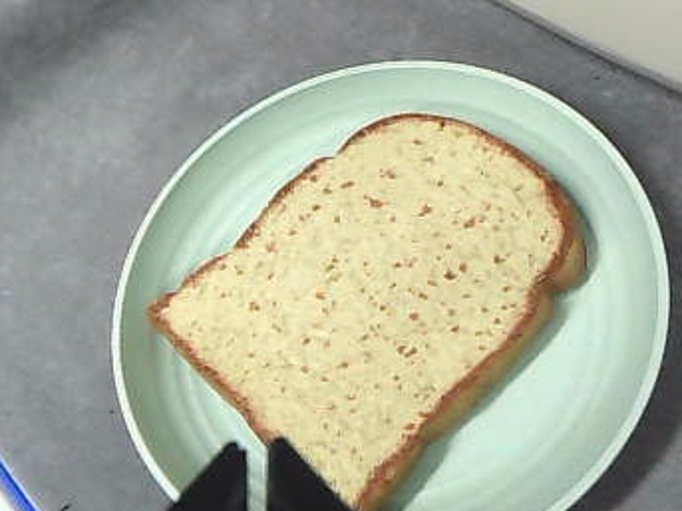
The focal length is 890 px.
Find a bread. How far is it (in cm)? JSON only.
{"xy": [392, 279], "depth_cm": 32.1}
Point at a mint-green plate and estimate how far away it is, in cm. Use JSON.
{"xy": [547, 432], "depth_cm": 30.2}
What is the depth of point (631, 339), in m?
0.305
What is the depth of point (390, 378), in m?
0.306
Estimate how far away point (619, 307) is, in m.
0.312
